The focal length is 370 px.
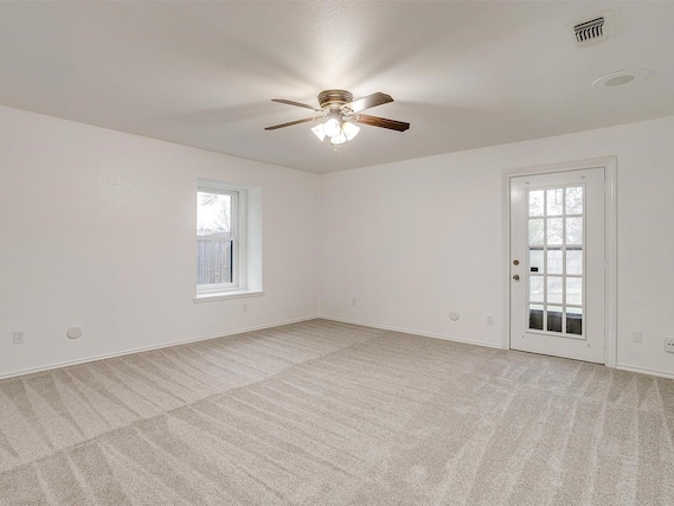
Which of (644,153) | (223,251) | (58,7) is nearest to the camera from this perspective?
(58,7)

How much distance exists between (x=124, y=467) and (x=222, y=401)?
3.03ft

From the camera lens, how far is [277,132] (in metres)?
3.89

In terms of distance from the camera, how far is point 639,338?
12.2 ft

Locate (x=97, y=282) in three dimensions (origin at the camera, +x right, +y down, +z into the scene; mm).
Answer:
(-2516, 310, 3792)

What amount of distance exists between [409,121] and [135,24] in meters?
2.42

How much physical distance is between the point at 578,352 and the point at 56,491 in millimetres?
4592

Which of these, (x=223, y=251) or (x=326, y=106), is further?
(x=223, y=251)

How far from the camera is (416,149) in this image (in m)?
4.71

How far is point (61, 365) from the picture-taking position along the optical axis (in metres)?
3.52

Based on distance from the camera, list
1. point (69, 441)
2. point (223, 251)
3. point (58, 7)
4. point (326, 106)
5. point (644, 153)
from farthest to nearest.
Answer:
1. point (223, 251)
2. point (644, 153)
3. point (326, 106)
4. point (69, 441)
5. point (58, 7)

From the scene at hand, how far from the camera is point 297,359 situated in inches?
156

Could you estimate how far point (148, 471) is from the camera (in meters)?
1.95

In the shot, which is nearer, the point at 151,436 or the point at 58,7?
the point at 58,7

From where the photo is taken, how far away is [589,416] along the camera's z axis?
107 inches

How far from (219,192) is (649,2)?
481cm

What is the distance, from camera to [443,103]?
314 cm

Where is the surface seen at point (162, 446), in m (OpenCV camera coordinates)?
(-1.06, 1.17, 2.20)

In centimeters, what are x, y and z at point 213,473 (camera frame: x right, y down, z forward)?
(-66, 118, 196)

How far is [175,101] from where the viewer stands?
3.05 metres

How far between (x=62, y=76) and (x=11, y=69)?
300 millimetres

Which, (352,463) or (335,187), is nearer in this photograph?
(352,463)

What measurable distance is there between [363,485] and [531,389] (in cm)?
205
